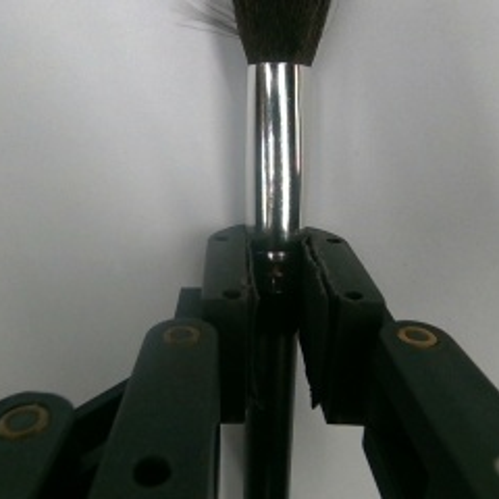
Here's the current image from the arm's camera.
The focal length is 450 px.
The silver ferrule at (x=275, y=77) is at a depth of 8.1 cm.
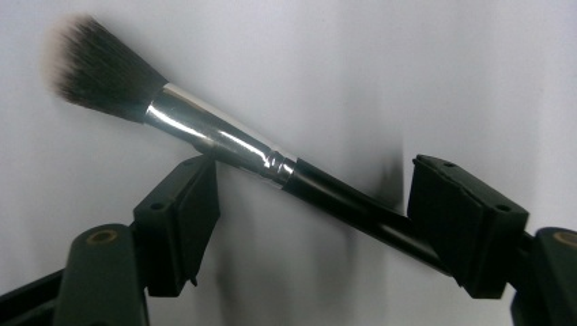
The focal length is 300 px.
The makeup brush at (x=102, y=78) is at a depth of 8.4 cm.
